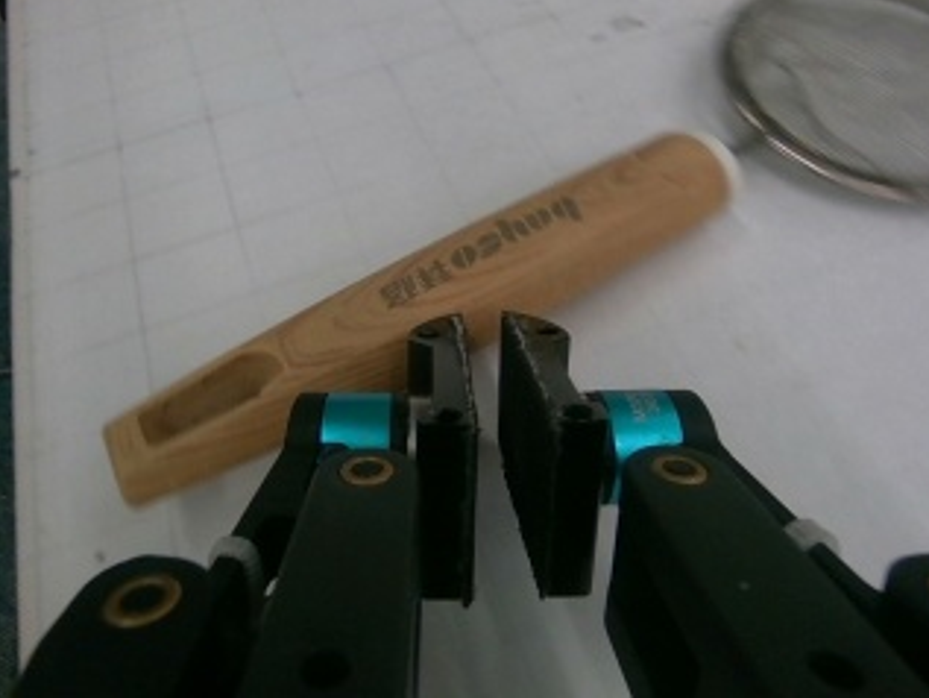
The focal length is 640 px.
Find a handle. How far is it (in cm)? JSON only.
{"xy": [543, 250], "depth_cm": 11.3}
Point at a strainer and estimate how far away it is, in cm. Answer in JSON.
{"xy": [883, 80], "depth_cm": 14.9}
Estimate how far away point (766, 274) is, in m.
0.125
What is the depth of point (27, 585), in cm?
10.6
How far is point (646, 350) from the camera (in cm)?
11.8
